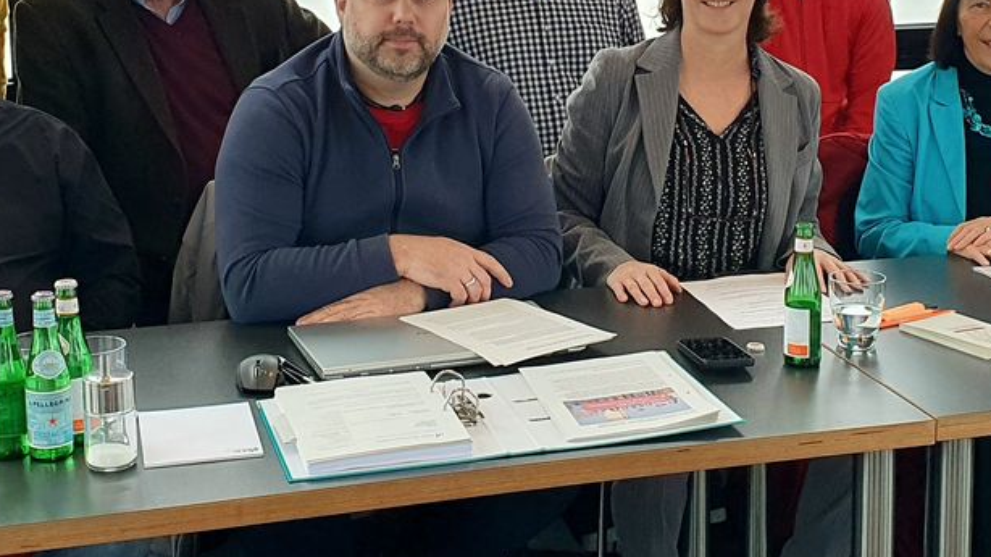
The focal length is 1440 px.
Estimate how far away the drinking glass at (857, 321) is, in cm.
227.1
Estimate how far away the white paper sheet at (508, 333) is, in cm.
230.9
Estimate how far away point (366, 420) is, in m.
1.922
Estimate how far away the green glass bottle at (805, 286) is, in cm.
218.8
